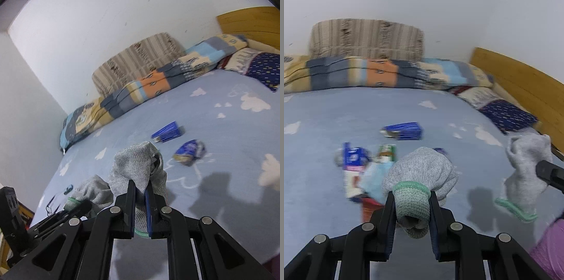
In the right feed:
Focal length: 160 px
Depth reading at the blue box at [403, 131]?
0.422 metres
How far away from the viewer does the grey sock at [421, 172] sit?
0.119 metres
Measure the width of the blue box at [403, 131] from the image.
0.048 metres
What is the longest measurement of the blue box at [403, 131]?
0.119 metres
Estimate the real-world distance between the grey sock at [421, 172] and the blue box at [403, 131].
0.314 metres
